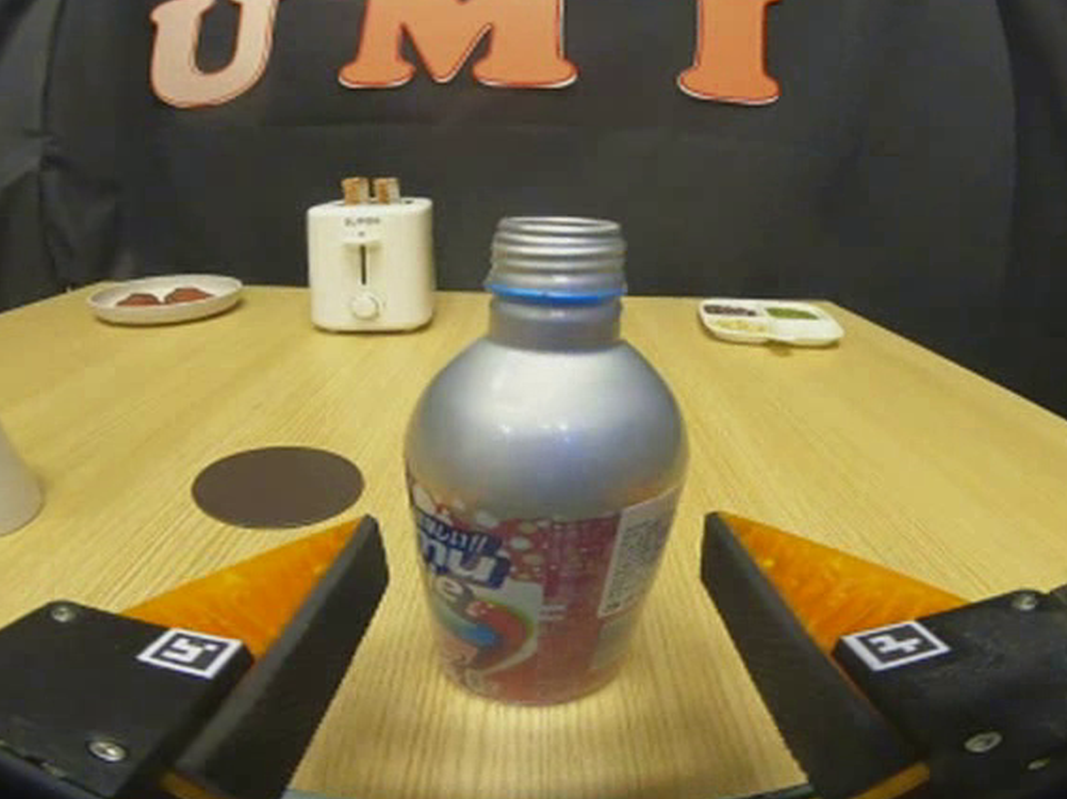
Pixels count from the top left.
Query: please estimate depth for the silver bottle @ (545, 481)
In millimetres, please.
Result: Roughly 134 millimetres
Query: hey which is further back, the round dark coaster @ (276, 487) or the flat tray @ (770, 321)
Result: The flat tray
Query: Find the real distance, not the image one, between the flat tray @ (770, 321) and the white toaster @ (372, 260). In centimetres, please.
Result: Roughly 45.6 centimetres
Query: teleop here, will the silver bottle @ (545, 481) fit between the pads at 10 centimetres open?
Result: Yes
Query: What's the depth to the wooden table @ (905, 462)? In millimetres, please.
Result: Roughly 356 millimetres
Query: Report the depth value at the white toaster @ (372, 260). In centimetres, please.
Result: Roughly 63.1 centimetres
